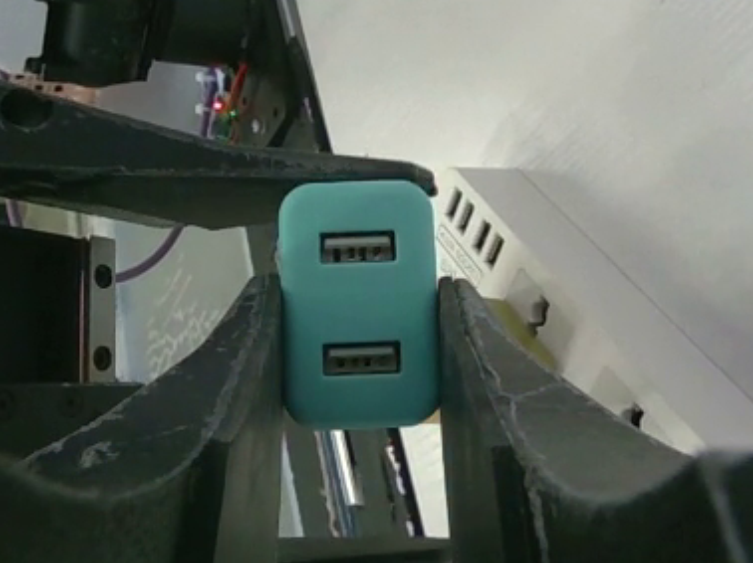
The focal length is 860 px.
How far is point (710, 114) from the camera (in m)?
0.265
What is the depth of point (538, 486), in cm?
6.1
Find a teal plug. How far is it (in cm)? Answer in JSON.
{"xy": [357, 253], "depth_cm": 14.0}
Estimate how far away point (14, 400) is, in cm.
17.6
